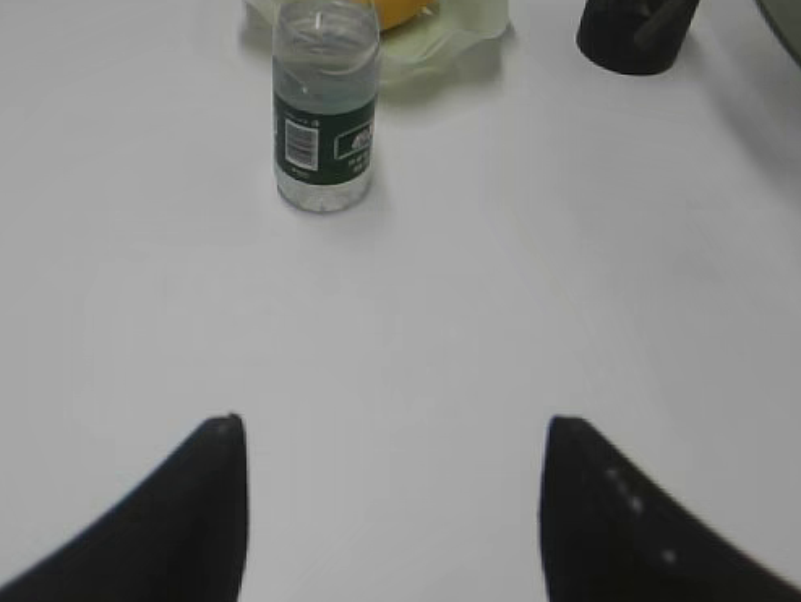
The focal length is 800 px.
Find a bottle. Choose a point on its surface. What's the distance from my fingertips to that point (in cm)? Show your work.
Where the fingertips would meet: at (393, 497), depth ≈ 12.0 cm
Bottle: at (326, 30), depth ≈ 38.6 cm
Ahead = object depth - fingertip depth = 38.6 - 12.0 = 26.6 cm
Right of the fingertips ≈ -2.6 cm
Down from the fingertips ≈ -14.7 cm
Distance = √(ahead² + right² + down²) = √(26.6² + (-2.6)² + (-14.7)²) = 30.5 cm
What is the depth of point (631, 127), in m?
0.549
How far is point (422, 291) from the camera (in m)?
0.433
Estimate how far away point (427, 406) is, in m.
0.384
